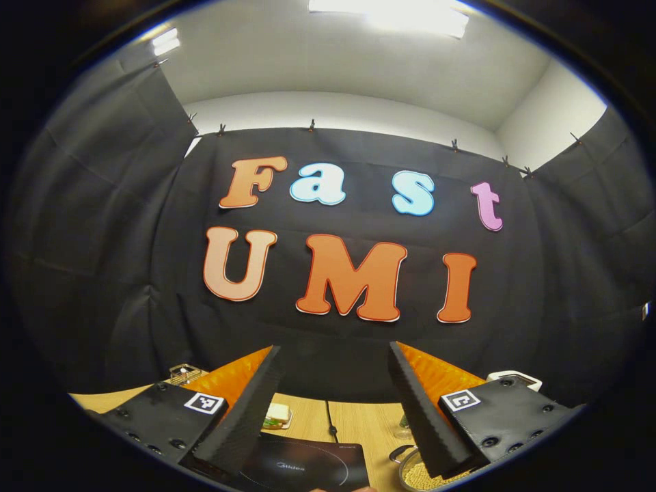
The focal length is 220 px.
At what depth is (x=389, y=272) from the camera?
69.7cm

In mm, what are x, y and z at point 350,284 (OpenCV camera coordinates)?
(74, 142, 697)

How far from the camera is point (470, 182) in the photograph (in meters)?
0.820

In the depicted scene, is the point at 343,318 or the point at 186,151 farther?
the point at 186,151

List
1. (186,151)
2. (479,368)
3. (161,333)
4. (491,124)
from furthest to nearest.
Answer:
(491,124)
(186,151)
(161,333)
(479,368)

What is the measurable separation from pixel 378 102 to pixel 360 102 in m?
0.201

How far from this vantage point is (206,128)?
1793mm

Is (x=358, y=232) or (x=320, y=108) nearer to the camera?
(x=358, y=232)

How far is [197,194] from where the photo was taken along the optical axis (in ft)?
2.860

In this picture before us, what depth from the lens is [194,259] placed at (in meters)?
0.780

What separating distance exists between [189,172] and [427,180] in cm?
116.7

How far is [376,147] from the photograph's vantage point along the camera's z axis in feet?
3.024

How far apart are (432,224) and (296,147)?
733 millimetres

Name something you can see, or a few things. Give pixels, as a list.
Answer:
- cooktop [302, 468]
- pot [419, 474]

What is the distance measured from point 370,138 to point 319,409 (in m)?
1.304

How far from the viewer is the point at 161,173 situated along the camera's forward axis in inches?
32.98

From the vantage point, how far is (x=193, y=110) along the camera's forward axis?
1900 millimetres

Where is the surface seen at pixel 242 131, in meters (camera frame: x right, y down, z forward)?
(-0.504, -0.763, 1.049)
